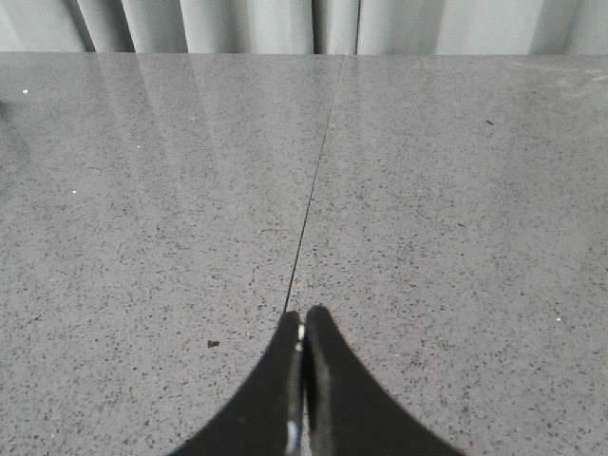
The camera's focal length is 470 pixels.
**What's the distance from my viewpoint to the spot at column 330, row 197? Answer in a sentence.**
The distance from the camera to the spot at column 330, row 197 comes out to 407 mm.

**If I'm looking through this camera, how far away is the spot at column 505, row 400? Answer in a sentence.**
Along the camera's viewing axis, the spot at column 505, row 400 is 257 mm out.

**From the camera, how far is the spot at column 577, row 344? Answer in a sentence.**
In camera coordinates, the spot at column 577, row 344 has a depth of 281 mm.

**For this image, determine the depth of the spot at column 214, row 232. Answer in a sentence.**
The depth of the spot at column 214, row 232 is 378 mm.

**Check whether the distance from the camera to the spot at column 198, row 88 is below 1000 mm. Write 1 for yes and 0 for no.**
1

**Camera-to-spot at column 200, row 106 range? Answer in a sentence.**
From the viewpoint of this photo, the spot at column 200, row 106 is 558 mm away.

